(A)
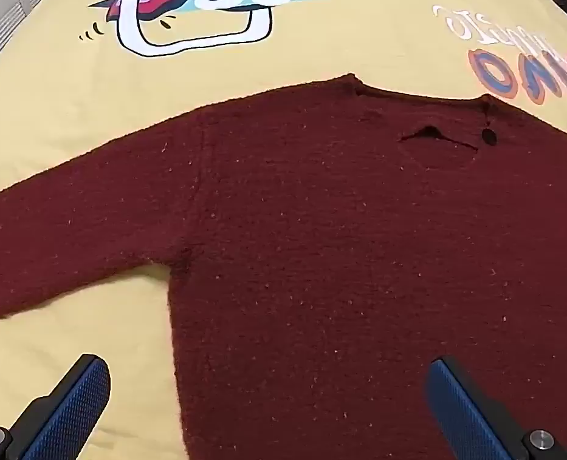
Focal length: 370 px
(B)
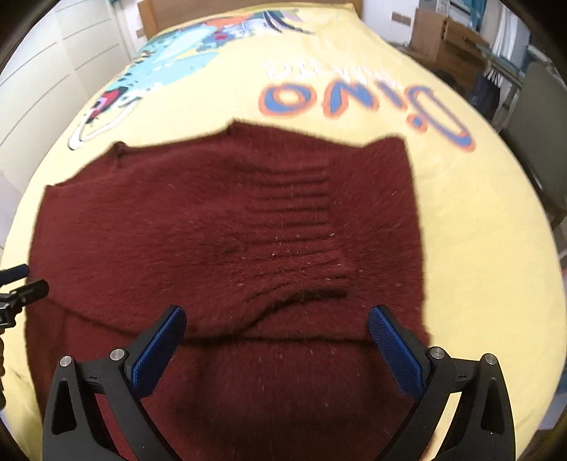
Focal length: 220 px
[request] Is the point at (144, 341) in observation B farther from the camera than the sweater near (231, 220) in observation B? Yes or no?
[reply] No
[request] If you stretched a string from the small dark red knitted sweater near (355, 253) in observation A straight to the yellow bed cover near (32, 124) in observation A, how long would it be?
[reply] About 17 in, straight-line.
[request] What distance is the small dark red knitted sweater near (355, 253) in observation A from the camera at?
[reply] Estimated at 12 in.
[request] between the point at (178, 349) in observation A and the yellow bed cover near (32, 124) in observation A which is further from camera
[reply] Looks like the yellow bed cover near (32, 124) in observation A.
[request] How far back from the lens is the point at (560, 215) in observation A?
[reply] Maybe 13 in.
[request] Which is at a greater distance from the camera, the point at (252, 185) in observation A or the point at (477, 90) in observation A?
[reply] The point at (477, 90) in observation A, by depth.
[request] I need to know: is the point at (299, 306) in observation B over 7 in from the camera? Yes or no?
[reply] No
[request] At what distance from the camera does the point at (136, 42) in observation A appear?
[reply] 19 in or so.
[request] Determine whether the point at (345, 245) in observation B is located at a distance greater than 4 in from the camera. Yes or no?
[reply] Yes
